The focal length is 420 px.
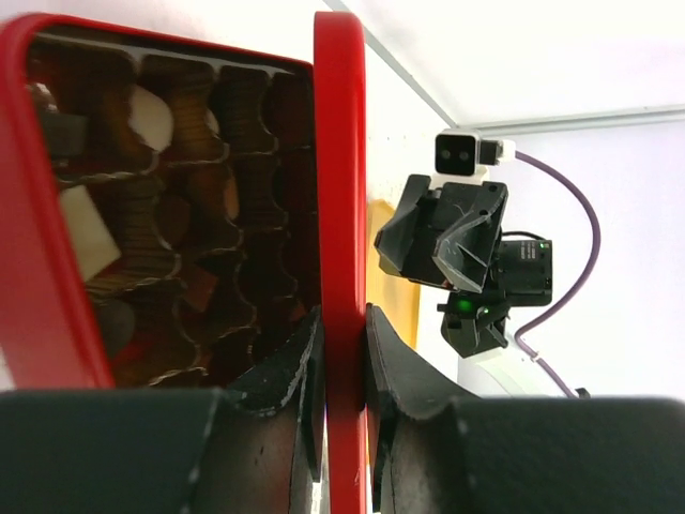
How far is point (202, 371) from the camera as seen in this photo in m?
0.190

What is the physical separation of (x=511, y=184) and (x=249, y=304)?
91.9 cm

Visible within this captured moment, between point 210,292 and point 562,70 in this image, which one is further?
point 562,70

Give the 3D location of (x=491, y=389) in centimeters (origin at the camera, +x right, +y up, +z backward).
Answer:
(36.0, -32.8, -105.1)

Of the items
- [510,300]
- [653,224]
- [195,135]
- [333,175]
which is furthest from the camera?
[653,224]

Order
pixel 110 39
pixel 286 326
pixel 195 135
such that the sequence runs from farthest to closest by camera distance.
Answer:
pixel 286 326 > pixel 195 135 > pixel 110 39

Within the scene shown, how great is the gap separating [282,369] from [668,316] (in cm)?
107.4

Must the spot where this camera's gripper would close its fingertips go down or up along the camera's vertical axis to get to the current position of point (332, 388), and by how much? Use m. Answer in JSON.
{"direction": "down", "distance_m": 0.017}

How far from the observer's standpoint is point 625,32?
51.8 centimetres

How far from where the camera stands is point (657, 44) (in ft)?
1.820

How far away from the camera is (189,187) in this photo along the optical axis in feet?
0.697

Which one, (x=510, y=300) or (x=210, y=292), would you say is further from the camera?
(x=510, y=300)

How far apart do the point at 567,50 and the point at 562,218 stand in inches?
19.01

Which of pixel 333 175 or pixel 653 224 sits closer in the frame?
pixel 333 175

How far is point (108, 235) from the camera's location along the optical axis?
7.01 inches

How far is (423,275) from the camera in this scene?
1.241 feet

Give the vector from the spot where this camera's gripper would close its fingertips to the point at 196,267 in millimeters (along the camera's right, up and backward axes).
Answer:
(-72, 14, -54)

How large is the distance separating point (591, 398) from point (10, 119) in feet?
0.500

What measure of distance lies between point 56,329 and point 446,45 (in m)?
0.551

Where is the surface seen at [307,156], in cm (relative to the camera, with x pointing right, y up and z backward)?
(-2.7, 6.7, -27.6)

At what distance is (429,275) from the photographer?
376 millimetres

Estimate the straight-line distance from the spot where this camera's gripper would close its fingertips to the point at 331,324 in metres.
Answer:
0.034

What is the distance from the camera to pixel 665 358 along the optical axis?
904 millimetres

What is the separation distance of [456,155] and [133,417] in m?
0.406

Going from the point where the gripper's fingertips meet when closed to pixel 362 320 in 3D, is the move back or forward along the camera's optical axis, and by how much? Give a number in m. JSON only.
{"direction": "back", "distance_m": 0.033}

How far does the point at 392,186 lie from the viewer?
56.2cm

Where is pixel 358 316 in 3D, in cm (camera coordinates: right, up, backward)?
(0.3, -1.6, -11.5)
